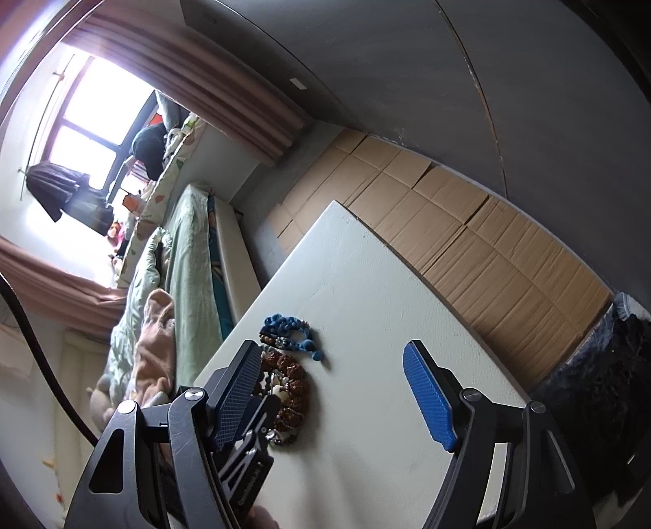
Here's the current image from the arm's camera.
Which one is less deep in the scene, point [248, 169] or point [398, 130]? Answer in JSON.
Answer:
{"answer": "point [398, 130]"}
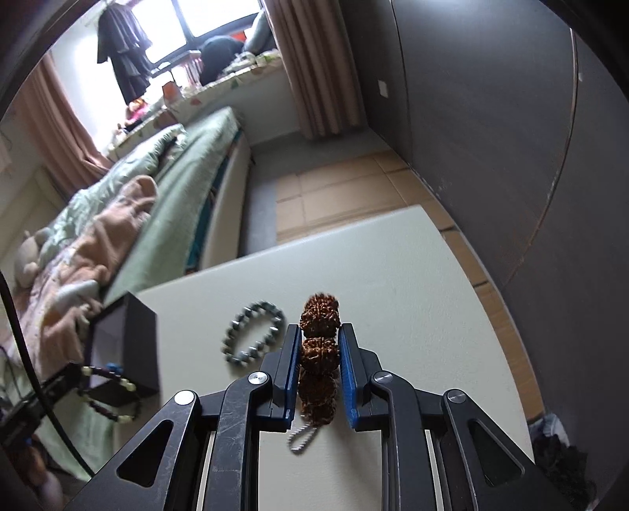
Which one is less deep in the scene, point [328, 177] or point [368, 476]? Answer in JSON.
Answer:
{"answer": "point [368, 476]"}
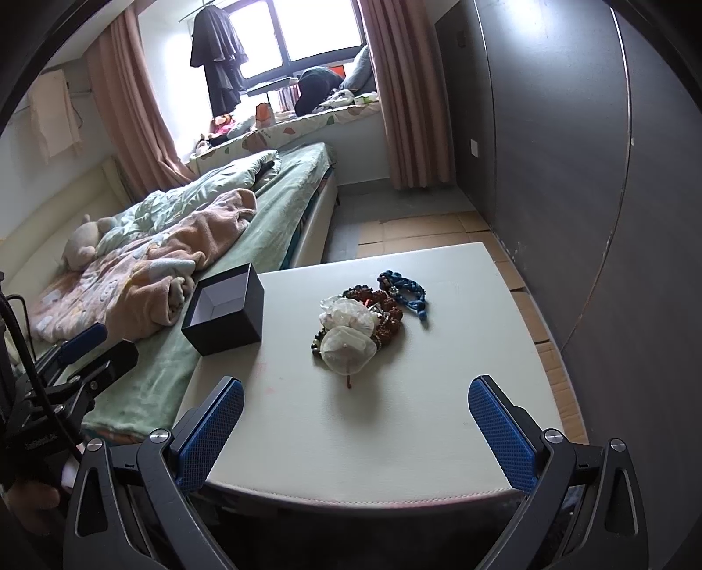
Which one is less deep in the scene, point [343, 179] or point [198, 295]? Answer in JSON.
Answer:
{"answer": "point [198, 295]"}
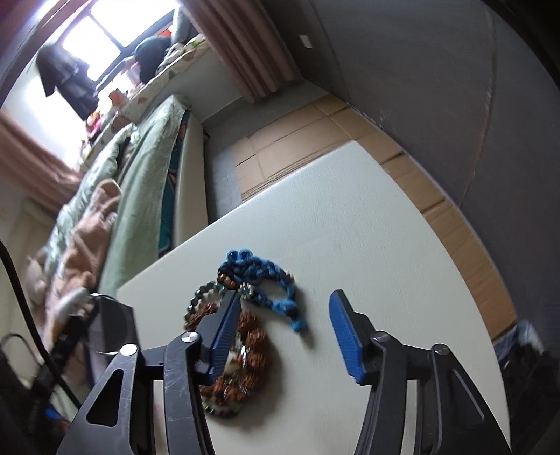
Which one is less deep in the scene, point [240, 118] or point [355, 259]? Answer in JSON.
Answer:
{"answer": "point [355, 259]"}
